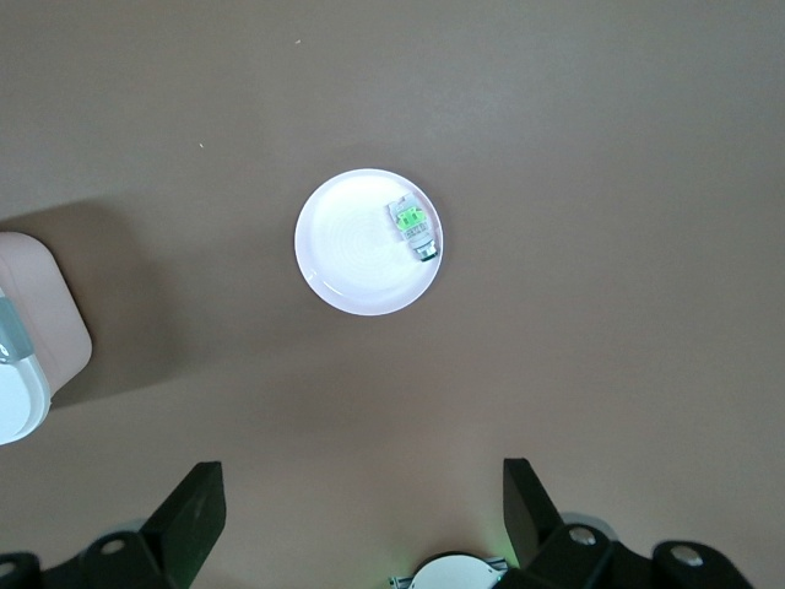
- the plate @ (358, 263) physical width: 183 mm.
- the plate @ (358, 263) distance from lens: 611 mm.
